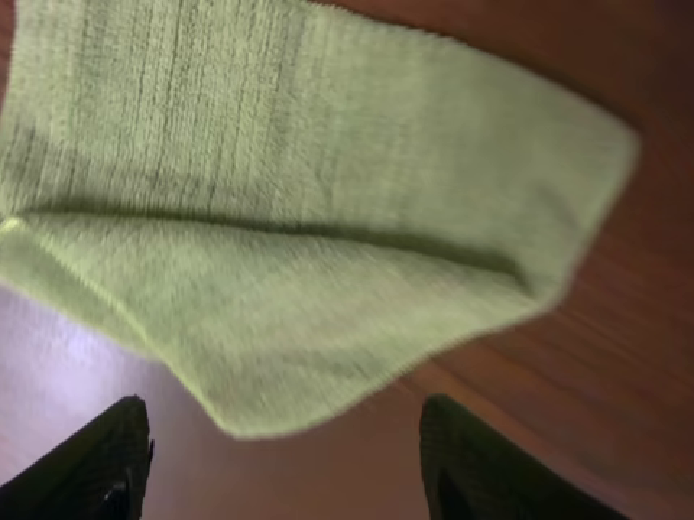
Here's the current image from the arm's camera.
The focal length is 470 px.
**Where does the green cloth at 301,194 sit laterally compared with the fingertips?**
1.0 cm right

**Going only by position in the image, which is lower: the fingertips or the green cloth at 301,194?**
the fingertips

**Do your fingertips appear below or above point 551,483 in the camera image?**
above

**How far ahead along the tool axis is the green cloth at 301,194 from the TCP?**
16.3 cm

